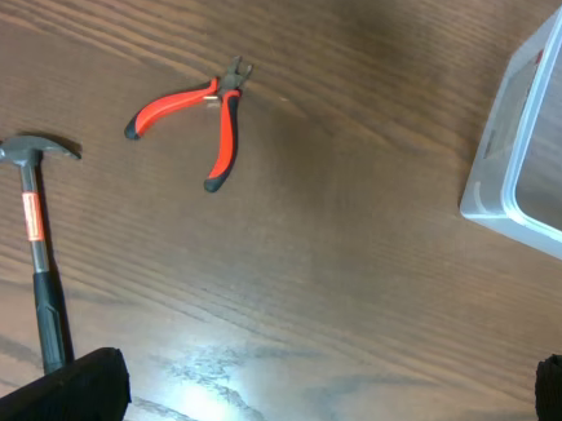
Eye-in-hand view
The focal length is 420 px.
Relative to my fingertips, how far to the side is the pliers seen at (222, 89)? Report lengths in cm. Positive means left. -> +8.9
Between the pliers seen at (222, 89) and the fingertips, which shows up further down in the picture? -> The fingertips.
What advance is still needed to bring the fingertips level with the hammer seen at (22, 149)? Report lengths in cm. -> 23.0
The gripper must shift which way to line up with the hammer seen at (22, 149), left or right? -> left
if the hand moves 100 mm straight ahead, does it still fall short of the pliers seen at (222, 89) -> Yes.
